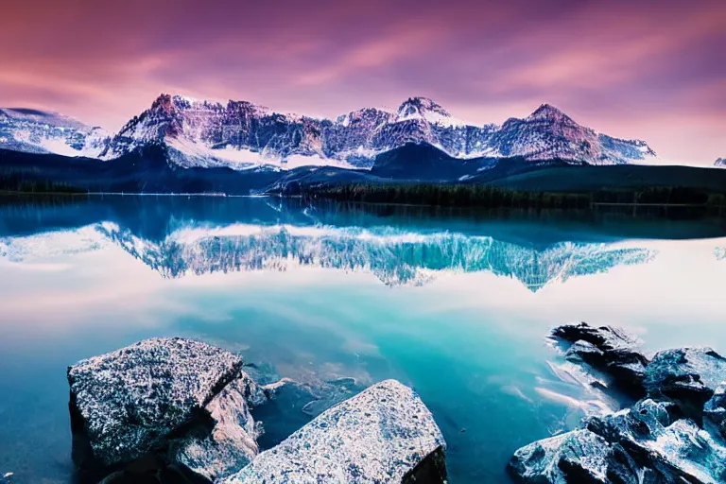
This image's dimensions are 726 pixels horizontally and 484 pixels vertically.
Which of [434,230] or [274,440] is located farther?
[434,230]

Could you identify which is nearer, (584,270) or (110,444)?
(110,444)

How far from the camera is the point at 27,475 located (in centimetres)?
745

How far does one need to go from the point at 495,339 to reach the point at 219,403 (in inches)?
409

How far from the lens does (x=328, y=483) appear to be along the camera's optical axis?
18.6 ft

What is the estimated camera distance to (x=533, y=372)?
12820 millimetres

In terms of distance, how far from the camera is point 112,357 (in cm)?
824

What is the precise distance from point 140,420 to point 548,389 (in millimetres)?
9887

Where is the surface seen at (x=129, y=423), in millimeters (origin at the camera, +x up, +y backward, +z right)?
(-3055, -7293, -3912)

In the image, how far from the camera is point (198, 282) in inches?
953

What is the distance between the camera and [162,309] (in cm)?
1836

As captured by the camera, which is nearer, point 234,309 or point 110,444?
point 110,444

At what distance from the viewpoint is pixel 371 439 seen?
6512 mm

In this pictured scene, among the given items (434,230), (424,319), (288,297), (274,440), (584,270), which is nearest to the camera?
(274,440)

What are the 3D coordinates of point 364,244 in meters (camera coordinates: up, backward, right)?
(-0.24, -43.28, 0.14)

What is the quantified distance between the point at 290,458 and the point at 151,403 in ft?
9.79

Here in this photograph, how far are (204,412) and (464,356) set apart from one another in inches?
337

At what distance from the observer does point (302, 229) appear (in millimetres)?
61125

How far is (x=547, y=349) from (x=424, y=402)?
20.4 feet

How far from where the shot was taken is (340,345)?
14.5m

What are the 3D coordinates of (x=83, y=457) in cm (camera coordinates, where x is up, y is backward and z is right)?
(-385, -779, -501)

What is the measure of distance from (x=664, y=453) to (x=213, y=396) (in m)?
7.85

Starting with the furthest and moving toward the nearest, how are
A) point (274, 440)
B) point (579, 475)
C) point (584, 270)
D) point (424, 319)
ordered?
point (584, 270) > point (424, 319) > point (274, 440) > point (579, 475)
